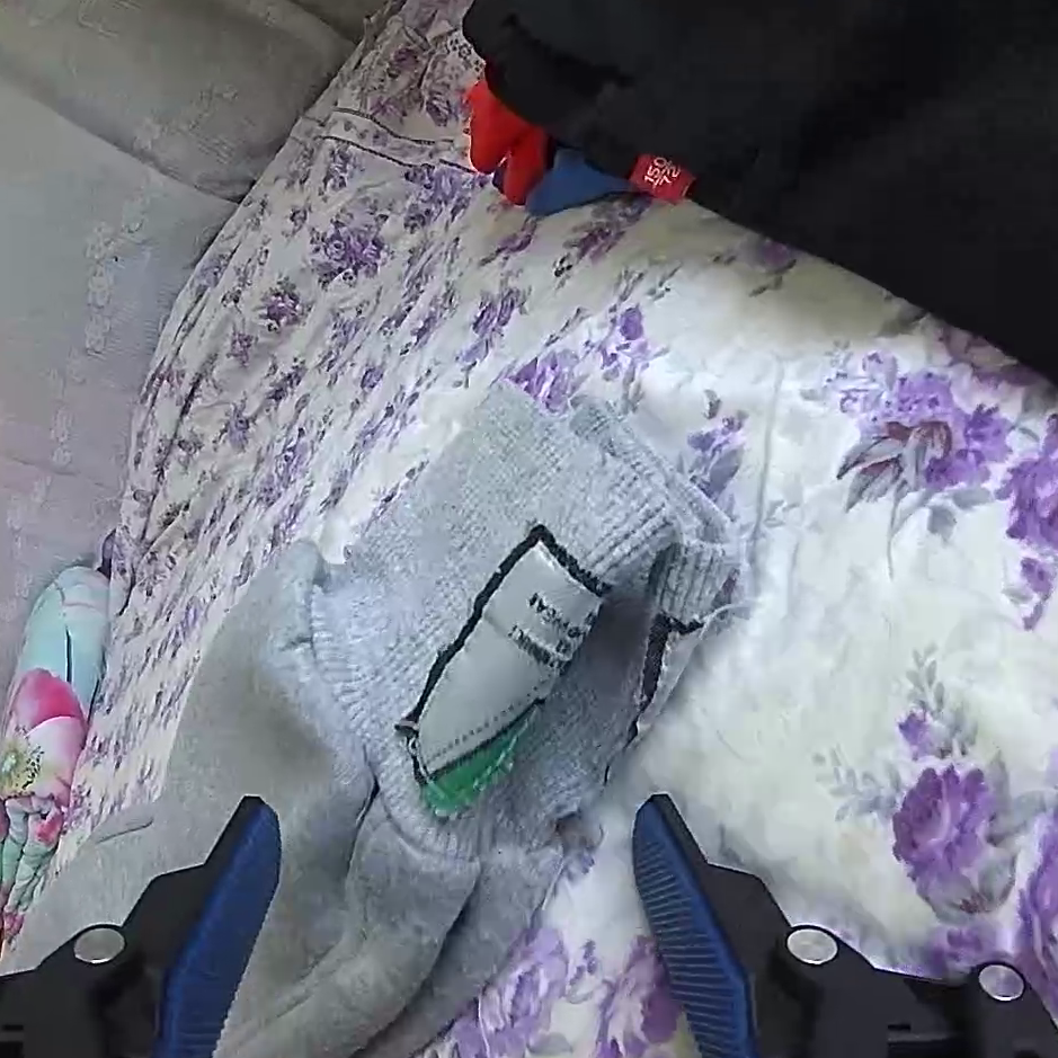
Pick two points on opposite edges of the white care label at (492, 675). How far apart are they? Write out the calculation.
True size ≈ 4.4 cm
Opposite edges: (421, 782), (573, 556)
Size in the image = √((573 - 421)² + (782 - 556)²) = 272 px
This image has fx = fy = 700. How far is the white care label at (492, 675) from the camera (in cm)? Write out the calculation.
Depth = focal length × true size / size in the image = 700 × 4.4 / 272 = 11.3 cm
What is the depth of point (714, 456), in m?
0.13
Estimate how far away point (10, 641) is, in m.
0.99
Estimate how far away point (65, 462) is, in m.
0.86
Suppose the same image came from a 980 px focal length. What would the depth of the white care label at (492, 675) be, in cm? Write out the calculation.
Depth = focal length × true size / size in the image = 980 × 4.4 / 272 = 15.9 cm
